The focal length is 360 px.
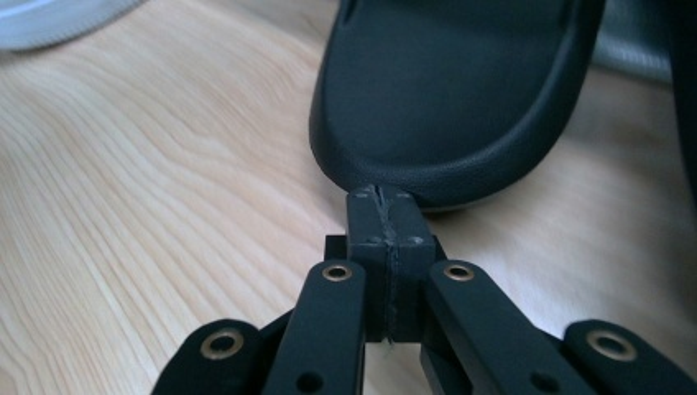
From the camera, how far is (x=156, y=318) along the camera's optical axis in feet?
0.44

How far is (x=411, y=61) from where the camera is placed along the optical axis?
144 millimetres

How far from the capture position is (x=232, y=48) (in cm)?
21.9

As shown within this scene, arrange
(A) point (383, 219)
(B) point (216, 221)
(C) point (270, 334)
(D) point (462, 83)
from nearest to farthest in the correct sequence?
1. (C) point (270, 334)
2. (A) point (383, 219)
3. (D) point (462, 83)
4. (B) point (216, 221)

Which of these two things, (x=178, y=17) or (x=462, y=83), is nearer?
(x=462, y=83)

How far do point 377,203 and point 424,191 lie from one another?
1.4 cm

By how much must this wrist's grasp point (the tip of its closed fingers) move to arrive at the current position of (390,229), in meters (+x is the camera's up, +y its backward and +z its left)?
(-0.001, 0.030, -0.001)

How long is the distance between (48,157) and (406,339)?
23.4cm

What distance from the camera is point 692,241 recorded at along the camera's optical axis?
0.10 meters

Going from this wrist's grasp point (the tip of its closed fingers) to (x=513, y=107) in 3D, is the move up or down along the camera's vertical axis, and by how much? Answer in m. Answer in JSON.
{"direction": "up", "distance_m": 0.031}

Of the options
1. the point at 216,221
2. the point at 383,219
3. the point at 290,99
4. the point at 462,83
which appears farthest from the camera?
the point at 290,99

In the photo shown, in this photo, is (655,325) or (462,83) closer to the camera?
(655,325)

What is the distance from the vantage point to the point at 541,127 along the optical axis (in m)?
0.09

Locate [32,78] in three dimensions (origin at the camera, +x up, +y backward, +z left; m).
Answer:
(0.090, -0.267, 0.238)

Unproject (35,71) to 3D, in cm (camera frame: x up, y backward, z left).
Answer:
(9.6, -27.2, 23.9)

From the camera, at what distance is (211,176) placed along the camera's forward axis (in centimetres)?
16.5

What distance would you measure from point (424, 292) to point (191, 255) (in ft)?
0.34

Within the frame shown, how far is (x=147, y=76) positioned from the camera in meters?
0.23

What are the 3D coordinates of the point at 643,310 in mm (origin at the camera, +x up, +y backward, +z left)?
(-31, -97, -81)

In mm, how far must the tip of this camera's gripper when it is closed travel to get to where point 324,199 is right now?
35

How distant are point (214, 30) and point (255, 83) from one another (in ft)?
0.24

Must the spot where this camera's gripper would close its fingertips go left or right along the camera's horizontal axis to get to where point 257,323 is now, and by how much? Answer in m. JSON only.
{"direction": "left", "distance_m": 0.040}

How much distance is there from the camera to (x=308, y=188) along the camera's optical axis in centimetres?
14.7

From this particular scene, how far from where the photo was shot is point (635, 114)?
12.8 cm

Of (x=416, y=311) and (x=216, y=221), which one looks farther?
(x=216, y=221)

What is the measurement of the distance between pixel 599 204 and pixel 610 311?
0.03 metres

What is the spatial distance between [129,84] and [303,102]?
0.432 feet
